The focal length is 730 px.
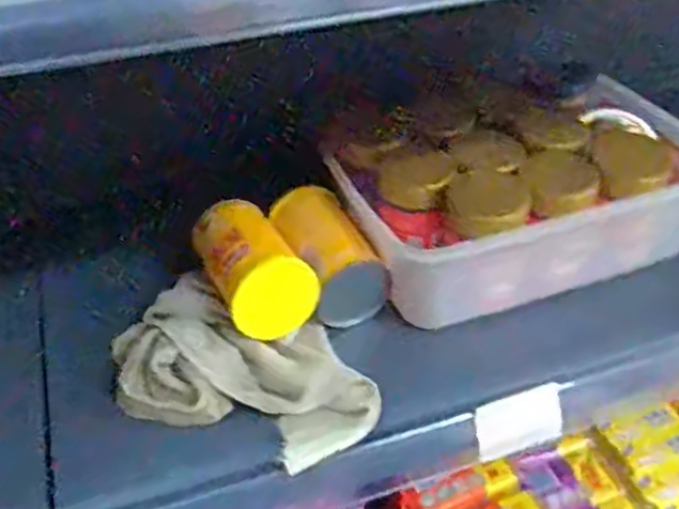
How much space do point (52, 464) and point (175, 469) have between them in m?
0.08

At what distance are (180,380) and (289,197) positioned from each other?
0.655ft

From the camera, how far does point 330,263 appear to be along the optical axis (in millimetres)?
580

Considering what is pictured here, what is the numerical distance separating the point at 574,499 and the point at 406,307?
0.36m

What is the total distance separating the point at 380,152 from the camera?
0.64 m

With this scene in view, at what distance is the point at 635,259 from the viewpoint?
2.133ft

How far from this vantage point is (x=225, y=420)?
535 millimetres

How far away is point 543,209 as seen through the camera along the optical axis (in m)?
0.57

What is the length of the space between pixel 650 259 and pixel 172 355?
42.7cm

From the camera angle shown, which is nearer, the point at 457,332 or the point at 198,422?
the point at 198,422

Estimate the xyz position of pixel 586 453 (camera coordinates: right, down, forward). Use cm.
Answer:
(28.1, 22.7, 83.2)

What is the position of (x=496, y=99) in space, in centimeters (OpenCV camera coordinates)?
(14.3, -14.0, 66.3)

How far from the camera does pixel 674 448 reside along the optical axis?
828 millimetres

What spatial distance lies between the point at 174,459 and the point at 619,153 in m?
0.46

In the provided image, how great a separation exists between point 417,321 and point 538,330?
0.11 m

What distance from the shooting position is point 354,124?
2.118 feet

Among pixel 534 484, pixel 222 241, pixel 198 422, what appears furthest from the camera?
pixel 534 484

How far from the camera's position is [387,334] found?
0.63 meters

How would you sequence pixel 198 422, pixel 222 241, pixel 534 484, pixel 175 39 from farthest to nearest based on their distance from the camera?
1. pixel 534 484
2. pixel 222 241
3. pixel 198 422
4. pixel 175 39

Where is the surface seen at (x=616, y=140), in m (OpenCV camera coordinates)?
(0.253, -0.104, 0.670)

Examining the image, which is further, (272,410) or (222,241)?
(222,241)

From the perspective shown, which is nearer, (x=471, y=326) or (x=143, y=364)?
(x=143, y=364)

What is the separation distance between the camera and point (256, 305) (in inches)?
21.07
